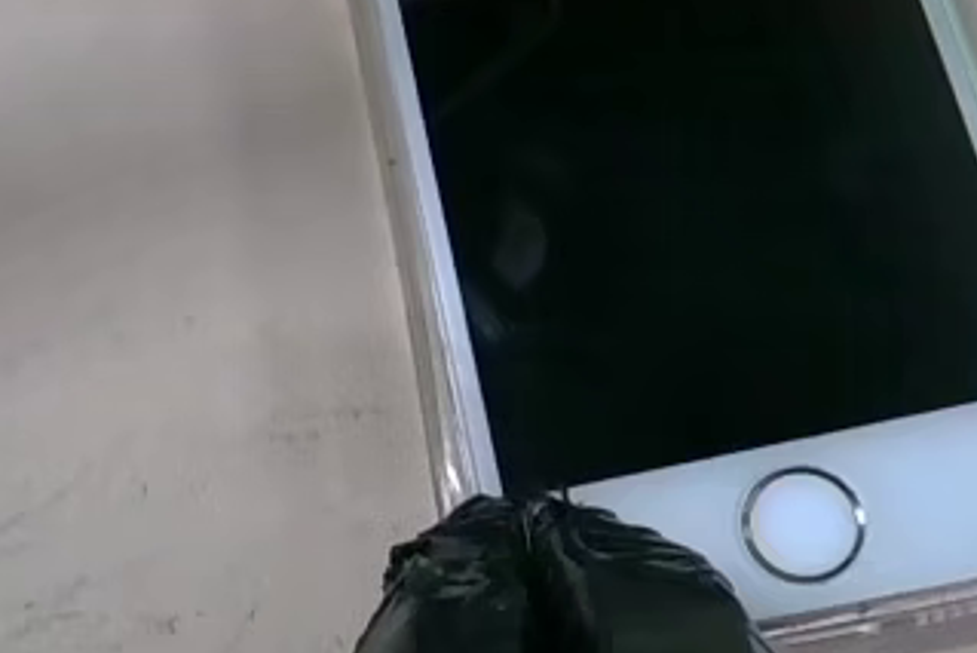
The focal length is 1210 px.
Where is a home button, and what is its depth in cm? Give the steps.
Position in the image: (803, 525)
Endpoints: (742, 525), (862, 525)
Size in pixels = 862 - 742 = 120 px
True size ~ 1.0 cm
Depth = focal length * true size / size in pixels = 1210 * 1.0 / 120 = 10.1 cm
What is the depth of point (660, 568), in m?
0.08
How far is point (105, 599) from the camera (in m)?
0.12
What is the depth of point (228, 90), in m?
0.13
